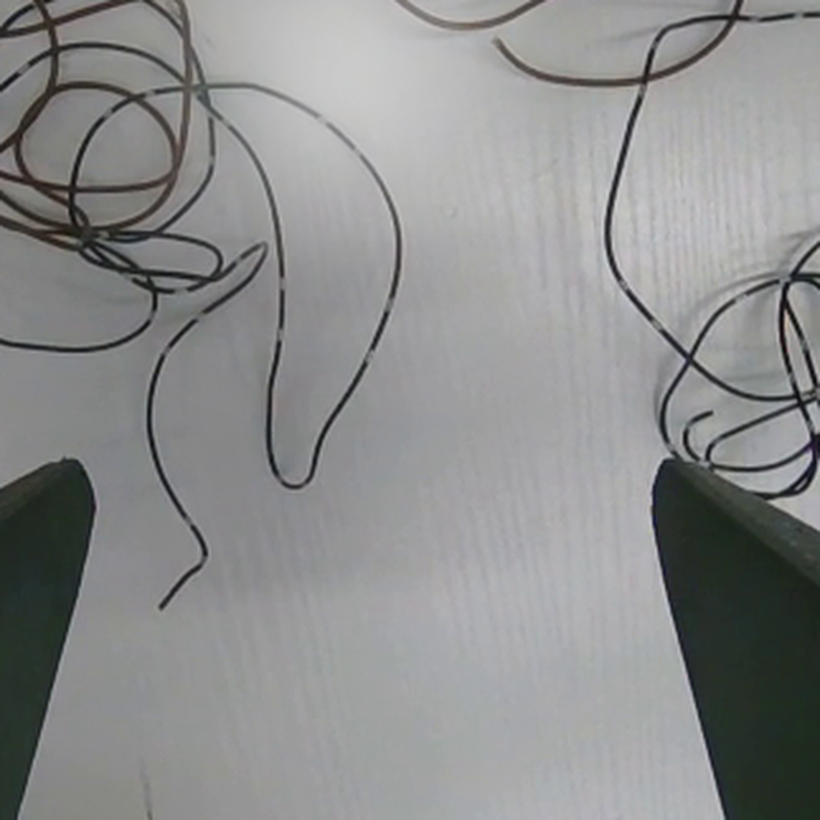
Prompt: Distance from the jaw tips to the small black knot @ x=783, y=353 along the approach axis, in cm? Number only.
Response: 9.0

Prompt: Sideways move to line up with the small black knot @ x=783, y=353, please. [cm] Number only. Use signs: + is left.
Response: -10.9

